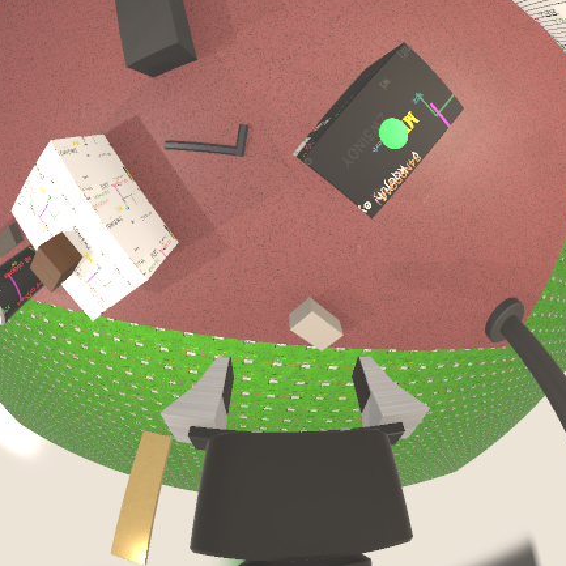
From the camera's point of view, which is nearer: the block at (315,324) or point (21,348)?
The block at (315,324).
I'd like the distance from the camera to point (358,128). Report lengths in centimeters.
13.8 cm.
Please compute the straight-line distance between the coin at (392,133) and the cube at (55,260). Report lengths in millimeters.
269 mm.
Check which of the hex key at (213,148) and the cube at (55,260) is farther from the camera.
The hex key.
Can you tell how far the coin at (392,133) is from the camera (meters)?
0.137 m.
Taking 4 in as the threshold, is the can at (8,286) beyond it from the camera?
Yep.
